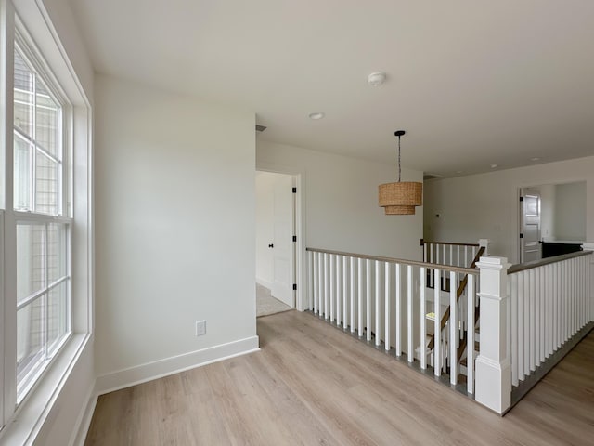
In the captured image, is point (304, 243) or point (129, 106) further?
point (304, 243)

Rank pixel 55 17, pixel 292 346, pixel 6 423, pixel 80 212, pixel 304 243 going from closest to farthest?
pixel 6 423 → pixel 55 17 → pixel 80 212 → pixel 292 346 → pixel 304 243

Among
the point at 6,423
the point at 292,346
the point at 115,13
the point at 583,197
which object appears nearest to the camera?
the point at 6,423

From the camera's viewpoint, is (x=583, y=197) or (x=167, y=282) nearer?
(x=167, y=282)

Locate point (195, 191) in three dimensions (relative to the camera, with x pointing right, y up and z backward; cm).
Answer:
(-86, 26, -215)

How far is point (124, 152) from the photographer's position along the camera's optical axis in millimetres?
1901

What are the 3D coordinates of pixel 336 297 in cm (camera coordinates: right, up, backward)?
(48, -90, -306)

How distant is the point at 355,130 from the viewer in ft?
9.68

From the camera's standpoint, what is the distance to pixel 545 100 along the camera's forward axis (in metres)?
2.22

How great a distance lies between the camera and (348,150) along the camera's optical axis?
3705mm

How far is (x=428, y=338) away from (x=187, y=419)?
4.38 m

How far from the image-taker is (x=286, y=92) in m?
2.12

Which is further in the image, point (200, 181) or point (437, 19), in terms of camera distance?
point (200, 181)

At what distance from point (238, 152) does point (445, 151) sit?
123 inches

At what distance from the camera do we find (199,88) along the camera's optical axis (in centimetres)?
204

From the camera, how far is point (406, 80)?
1.92m

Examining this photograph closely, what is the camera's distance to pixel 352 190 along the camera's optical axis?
13.4ft

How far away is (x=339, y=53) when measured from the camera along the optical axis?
5.36 ft

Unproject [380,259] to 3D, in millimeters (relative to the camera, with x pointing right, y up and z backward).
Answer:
(809, -353, -2447)

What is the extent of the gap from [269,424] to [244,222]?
1.52m

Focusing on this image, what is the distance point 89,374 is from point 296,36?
2.50m

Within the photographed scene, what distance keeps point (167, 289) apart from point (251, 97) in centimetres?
174

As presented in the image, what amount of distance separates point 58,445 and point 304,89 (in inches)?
99.9
